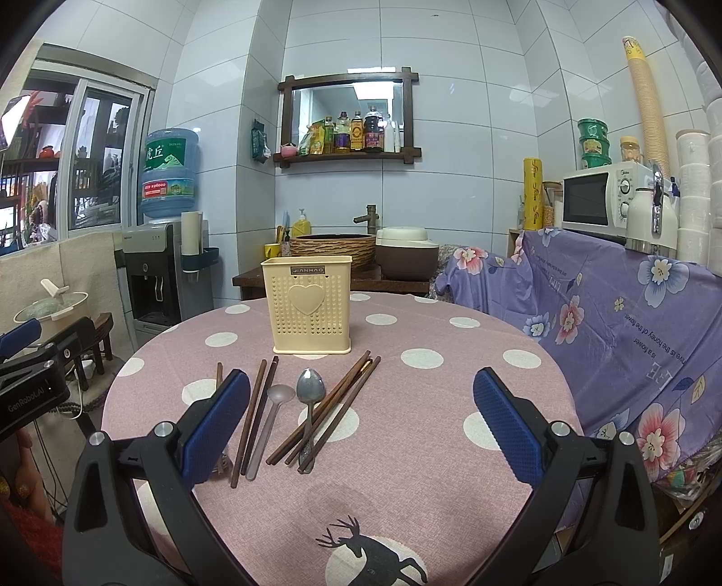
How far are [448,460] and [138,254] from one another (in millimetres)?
1230

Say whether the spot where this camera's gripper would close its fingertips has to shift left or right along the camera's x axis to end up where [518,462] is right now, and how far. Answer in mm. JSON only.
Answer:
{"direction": "right", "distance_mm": 48}

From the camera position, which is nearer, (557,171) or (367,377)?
(367,377)

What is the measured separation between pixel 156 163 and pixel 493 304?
1.412m

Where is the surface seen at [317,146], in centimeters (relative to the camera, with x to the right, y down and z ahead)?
(-22.0, -73.3, 125.9)

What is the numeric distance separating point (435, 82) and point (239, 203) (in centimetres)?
121.1

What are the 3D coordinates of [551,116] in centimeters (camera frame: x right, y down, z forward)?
(98.1, -90.2, 95.4)

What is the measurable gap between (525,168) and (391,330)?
111.3cm

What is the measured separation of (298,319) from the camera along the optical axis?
441 millimetres

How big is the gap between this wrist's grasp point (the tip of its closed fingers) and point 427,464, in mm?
169

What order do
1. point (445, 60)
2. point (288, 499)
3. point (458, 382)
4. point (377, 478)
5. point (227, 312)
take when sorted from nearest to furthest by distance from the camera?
1. point (288, 499)
2. point (377, 478)
3. point (458, 382)
4. point (227, 312)
5. point (445, 60)

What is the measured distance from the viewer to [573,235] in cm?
74.5

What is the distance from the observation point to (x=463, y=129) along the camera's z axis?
4.011 feet

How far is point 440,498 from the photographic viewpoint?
0.179 meters

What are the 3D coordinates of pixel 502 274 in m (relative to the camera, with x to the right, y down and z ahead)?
(0.525, -0.064, 0.935)

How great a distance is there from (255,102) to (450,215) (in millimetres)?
1159

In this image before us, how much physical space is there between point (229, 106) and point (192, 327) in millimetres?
1028

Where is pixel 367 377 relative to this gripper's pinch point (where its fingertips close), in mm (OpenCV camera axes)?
(8, 85, 249)

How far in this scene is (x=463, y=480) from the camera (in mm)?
195

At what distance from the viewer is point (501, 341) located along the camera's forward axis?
0.479 meters

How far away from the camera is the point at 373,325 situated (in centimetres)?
58.0

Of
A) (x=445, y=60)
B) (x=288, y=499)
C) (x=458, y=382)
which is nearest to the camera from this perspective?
(x=288, y=499)

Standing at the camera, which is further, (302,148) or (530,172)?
(302,148)

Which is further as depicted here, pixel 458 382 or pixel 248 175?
pixel 248 175

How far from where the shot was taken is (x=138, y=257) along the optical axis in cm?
87.0

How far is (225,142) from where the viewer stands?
3.269 feet

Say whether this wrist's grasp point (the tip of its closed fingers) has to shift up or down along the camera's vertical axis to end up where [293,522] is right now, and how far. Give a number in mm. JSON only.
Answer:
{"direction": "down", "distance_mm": 144}
